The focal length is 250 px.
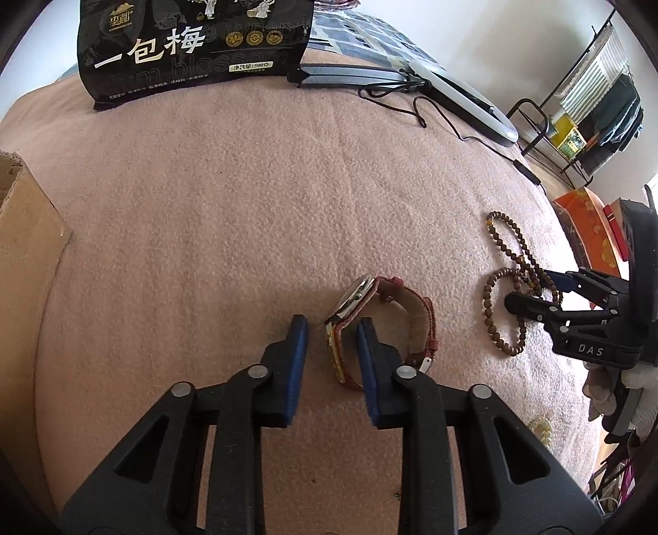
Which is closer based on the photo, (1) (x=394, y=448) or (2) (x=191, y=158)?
(1) (x=394, y=448)

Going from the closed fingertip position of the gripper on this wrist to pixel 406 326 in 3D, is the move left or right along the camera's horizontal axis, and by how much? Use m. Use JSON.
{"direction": "right", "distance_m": 0.043}

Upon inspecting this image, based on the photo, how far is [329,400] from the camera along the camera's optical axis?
105mm

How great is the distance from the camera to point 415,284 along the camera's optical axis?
0.147 metres

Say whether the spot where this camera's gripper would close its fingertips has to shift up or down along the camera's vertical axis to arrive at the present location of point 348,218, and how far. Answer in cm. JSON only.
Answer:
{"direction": "up", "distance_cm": 6.0}

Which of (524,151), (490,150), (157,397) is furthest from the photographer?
(524,151)

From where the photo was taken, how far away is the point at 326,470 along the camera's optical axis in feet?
0.290

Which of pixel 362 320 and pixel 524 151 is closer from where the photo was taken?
pixel 362 320

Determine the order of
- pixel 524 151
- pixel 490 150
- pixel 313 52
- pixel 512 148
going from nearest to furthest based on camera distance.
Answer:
pixel 313 52
pixel 490 150
pixel 512 148
pixel 524 151

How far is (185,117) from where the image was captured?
0.158 meters

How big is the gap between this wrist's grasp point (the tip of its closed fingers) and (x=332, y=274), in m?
0.027

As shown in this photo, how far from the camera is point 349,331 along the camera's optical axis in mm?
124

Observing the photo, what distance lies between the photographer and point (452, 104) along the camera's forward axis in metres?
0.299

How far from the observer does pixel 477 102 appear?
379 mm

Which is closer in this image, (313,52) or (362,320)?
(362,320)

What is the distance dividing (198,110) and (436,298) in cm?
23.2

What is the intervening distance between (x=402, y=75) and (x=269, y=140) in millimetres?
230

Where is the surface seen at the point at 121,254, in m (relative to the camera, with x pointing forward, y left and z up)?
(0.103, 0.113, 0.003)

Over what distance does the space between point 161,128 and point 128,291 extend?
0.131 m

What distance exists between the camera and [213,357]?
0.326 feet

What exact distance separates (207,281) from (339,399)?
0.085 meters

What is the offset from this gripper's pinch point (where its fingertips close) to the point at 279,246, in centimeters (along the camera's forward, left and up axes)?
(0.2, 2.6, 4.2)

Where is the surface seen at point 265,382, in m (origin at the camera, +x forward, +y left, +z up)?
(0.072, 0.020, -0.039)

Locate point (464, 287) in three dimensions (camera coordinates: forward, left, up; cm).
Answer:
(15.8, -9.3, -1.9)

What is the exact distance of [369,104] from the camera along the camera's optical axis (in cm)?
23.5

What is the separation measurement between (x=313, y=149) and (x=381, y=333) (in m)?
0.135

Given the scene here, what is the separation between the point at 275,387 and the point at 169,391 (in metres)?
0.036
